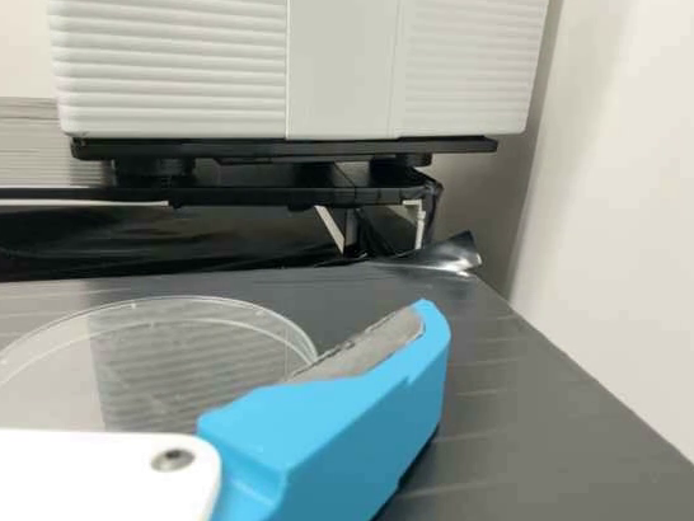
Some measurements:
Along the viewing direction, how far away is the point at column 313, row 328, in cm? 20.8 centimeters.
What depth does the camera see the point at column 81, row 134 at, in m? Close to 0.322 meters.
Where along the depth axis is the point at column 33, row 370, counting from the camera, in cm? It's 17.4 centimeters away.
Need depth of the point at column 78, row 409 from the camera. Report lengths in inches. Its depth is about 6.3 inches.
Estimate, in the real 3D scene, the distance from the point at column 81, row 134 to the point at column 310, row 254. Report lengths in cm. roughly 42.9 centimeters
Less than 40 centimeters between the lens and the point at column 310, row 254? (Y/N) N.
